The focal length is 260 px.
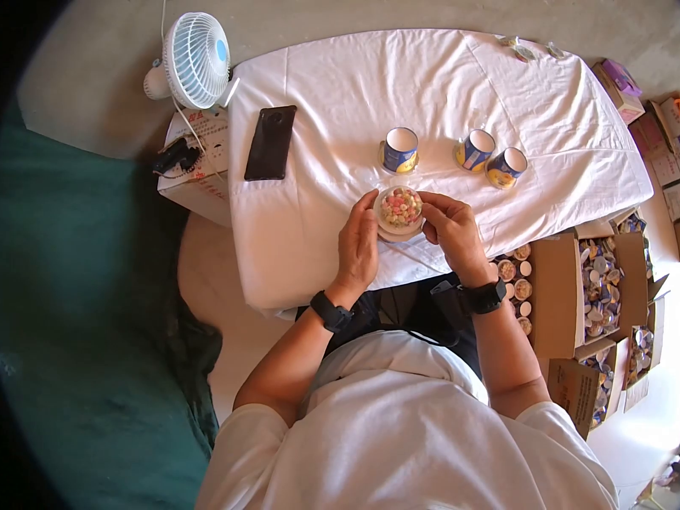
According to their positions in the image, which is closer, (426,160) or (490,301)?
(490,301)

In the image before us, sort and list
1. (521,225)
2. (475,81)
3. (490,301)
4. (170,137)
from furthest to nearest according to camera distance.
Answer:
(170,137) → (475,81) → (521,225) → (490,301)

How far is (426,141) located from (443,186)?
9.5 cm

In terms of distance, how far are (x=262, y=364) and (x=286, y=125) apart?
399 millimetres

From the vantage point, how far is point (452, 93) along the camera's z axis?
43.3 cm

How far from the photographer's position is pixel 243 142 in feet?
1.47

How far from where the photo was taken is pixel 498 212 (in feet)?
1.26

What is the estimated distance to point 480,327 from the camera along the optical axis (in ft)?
1.00

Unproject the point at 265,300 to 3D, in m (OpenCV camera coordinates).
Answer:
(-0.119, 0.071, 0.399)

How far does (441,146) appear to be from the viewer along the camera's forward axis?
1.367ft

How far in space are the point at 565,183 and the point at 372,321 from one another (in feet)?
1.66

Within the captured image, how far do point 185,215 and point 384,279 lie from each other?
99.0cm

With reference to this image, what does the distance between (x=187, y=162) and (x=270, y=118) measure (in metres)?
0.26

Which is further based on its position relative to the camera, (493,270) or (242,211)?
(242,211)

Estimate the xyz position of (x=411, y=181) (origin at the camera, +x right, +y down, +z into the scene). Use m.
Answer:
(0.114, -0.121, 0.401)

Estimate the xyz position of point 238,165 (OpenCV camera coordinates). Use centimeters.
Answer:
(-19.1, -16.2, 43.9)

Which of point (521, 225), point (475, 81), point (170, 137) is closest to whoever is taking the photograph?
point (521, 225)

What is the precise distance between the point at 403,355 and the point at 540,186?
0.41 meters

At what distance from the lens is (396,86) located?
446mm

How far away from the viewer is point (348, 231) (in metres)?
0.33

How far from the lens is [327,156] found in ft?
1.40

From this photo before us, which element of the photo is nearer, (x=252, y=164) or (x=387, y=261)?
(x=387, y=261)

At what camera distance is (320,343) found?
13.10 inches
